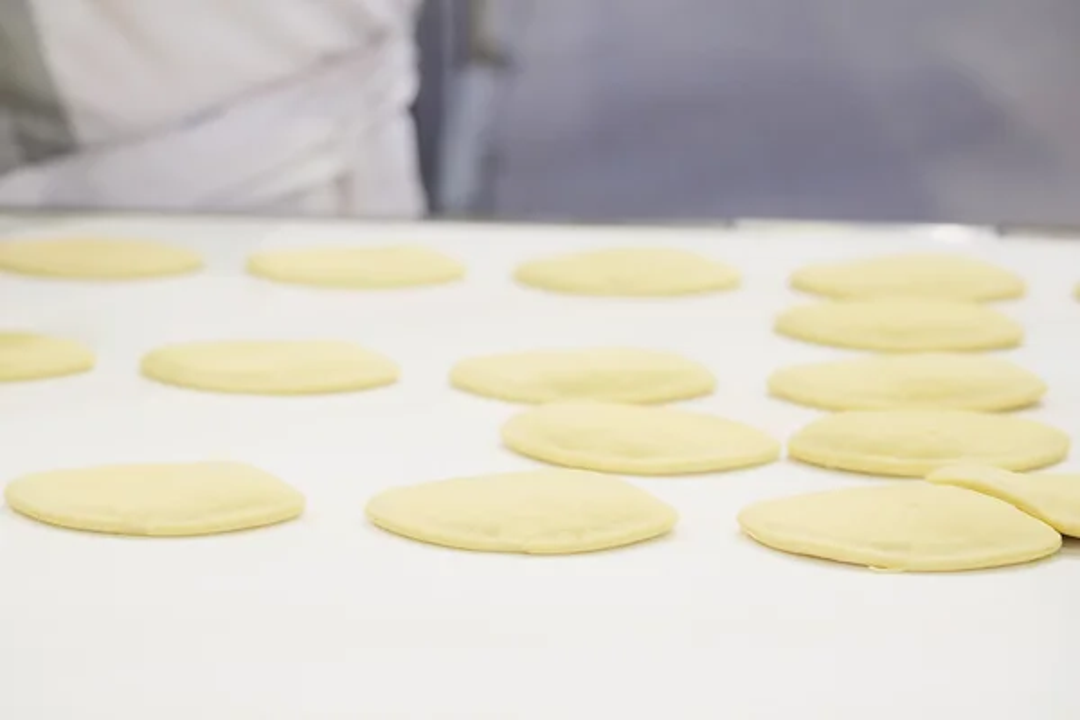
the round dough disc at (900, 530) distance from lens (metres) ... 0.91
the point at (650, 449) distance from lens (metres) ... 1.00
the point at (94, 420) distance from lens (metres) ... 1.05
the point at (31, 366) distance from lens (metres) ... 1.11
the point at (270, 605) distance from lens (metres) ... 0.85
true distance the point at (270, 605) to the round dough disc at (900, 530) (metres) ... 0.25
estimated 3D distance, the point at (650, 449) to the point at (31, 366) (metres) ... 0.31
